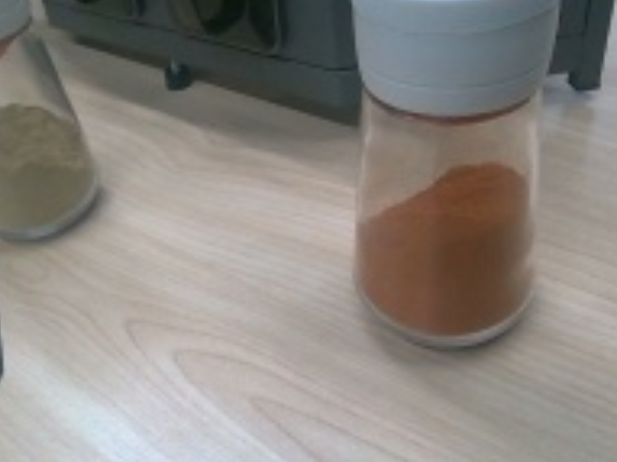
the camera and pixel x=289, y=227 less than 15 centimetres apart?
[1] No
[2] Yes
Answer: 1
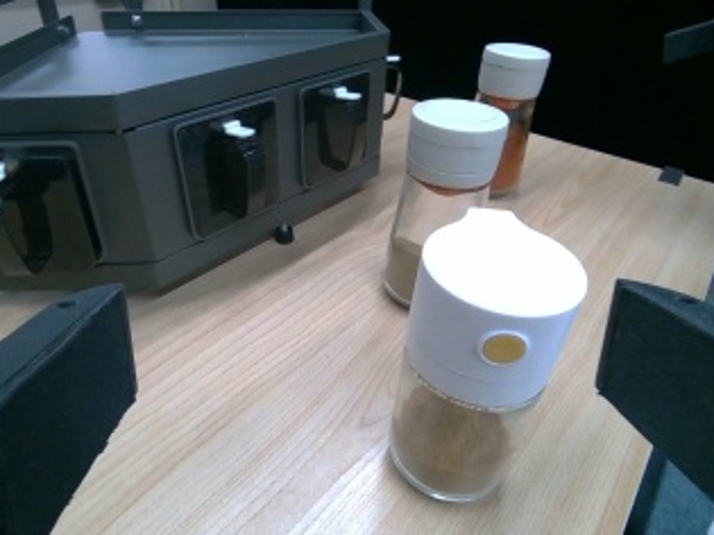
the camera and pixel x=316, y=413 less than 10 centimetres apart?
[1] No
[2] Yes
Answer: 1
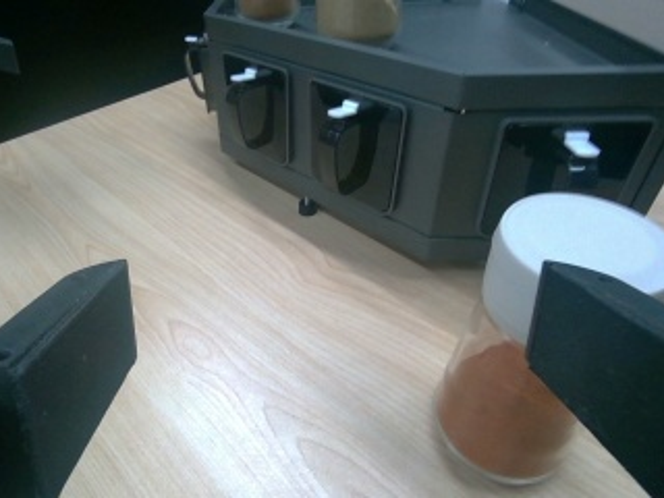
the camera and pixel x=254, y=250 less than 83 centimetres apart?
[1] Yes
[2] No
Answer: 1
